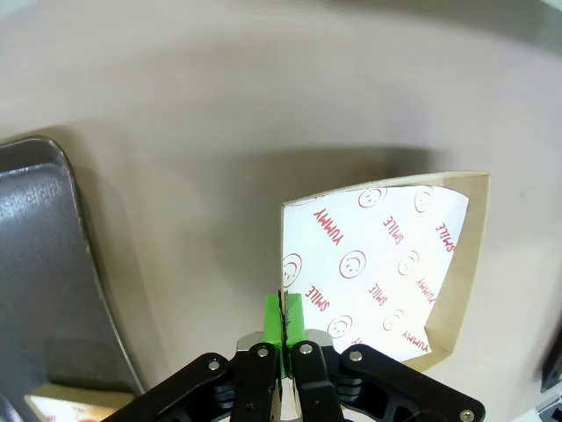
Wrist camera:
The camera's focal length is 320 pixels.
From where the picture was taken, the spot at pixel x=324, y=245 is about 15.4 centimetres away.
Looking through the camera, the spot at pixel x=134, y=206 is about 19.1 centimetres away.
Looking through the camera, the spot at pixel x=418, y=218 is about 16.6 centimetres away.
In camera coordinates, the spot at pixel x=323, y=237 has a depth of 15.2 centimetres.
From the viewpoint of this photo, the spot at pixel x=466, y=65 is 17.7 centimetres away.
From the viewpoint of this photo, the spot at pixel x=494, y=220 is 21.7 centimetres away.
